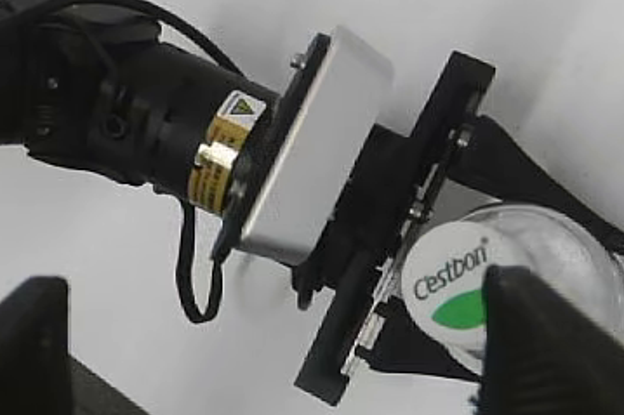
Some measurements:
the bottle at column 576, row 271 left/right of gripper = right
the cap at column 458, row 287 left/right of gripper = right
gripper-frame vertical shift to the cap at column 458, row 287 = down by 4.5 centimeters
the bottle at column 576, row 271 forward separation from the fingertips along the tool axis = 12.2 centimeters
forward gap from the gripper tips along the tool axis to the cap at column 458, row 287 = 8.2 centimeters
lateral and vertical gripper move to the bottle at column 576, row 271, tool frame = right by 9.4 centimeters / down by 6.6 centimeters
